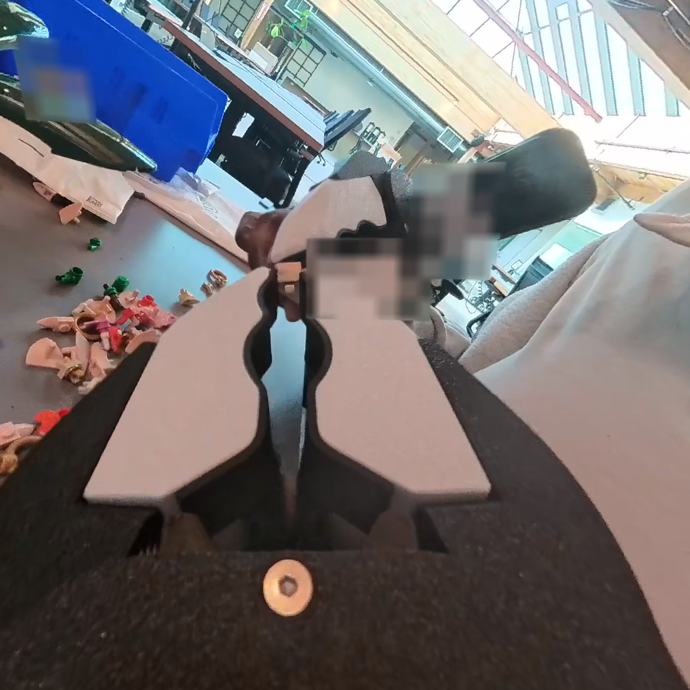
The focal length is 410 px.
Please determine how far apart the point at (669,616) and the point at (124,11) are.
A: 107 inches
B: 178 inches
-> B
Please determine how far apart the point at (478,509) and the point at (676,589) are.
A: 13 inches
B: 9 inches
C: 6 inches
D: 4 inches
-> C
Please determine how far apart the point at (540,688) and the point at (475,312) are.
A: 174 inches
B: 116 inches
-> A
